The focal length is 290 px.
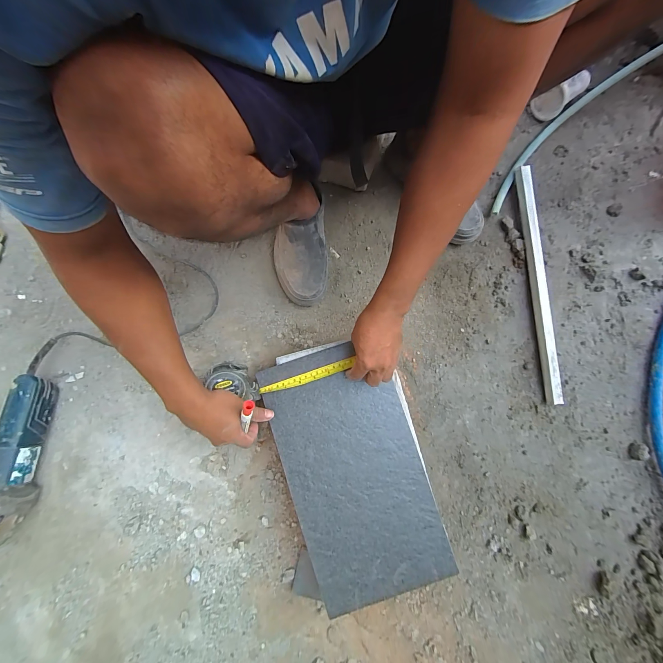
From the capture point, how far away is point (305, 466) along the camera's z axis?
1.574ft

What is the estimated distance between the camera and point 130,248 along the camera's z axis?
35.1 cm

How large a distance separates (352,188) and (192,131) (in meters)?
0.51

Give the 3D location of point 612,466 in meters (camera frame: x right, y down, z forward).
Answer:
(0.564, 0.272, 0.585)

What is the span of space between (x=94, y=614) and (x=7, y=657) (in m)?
0.16

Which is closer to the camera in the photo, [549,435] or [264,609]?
[264,609]

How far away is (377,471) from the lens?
0.48m

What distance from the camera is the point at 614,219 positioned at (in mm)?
624

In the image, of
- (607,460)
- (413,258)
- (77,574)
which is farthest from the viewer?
(607,460)

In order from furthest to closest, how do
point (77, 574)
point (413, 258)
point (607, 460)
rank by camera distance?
point (607, 460) → point (77, 574) → point (413, 258)

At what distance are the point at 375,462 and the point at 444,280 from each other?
0.38 meters

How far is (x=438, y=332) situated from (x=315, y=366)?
0.883 ft

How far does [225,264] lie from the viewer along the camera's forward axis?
615 mm

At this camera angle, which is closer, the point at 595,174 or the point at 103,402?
the point at 103,402

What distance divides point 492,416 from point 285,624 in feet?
1.77

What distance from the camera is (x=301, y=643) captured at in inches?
20.42

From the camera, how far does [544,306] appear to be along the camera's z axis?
0.58 meters

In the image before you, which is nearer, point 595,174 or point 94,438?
point 94,438

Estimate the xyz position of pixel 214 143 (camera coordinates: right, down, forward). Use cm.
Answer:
(-8.4, -13.4, 20.8)

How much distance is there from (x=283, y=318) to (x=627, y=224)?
758 millimetres

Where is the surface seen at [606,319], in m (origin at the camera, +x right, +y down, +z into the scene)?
(0.562, -0.024, 0.594)

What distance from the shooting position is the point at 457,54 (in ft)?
0.81

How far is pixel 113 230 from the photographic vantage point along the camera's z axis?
32.9cm
